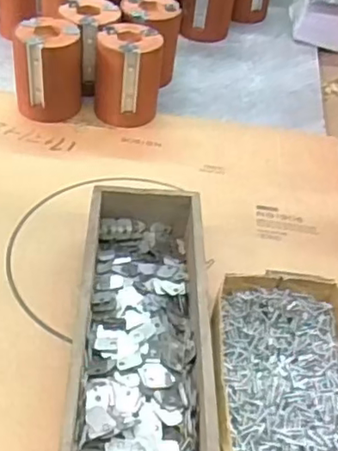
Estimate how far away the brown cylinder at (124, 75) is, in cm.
72.6
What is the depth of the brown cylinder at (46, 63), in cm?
72.2
